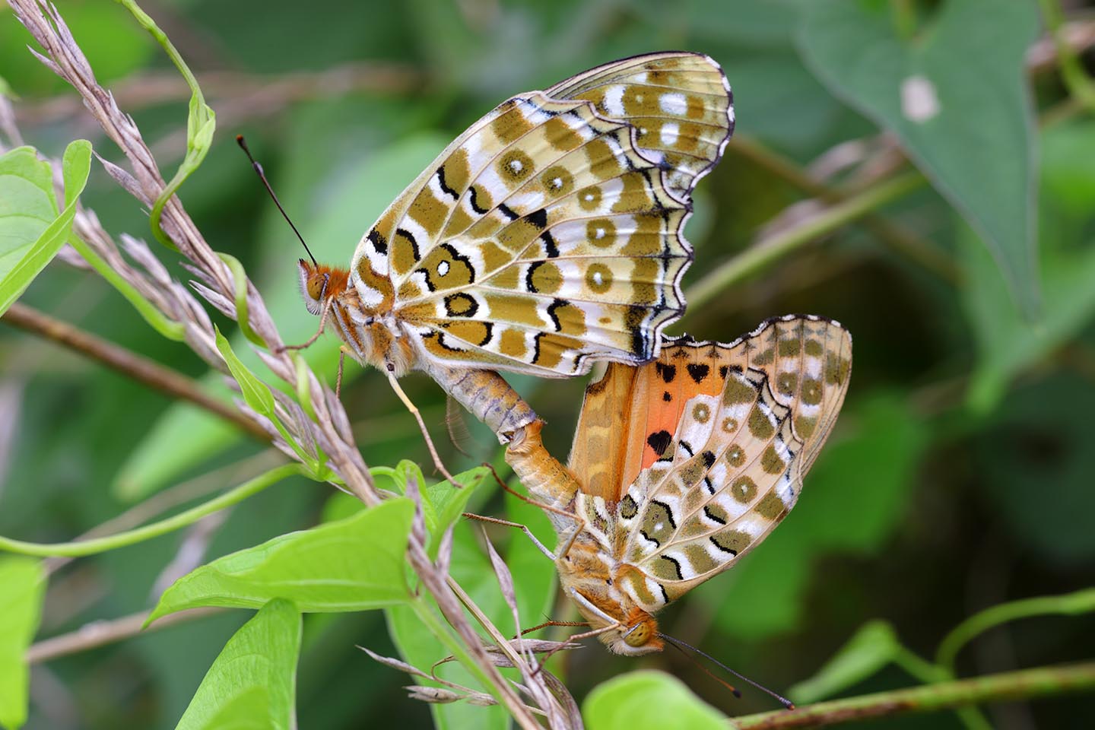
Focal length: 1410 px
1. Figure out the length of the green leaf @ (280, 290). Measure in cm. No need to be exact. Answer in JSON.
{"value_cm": 5}
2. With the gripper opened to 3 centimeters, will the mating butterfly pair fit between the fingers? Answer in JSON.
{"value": false}
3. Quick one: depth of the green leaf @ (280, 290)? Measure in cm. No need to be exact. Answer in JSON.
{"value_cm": 15}
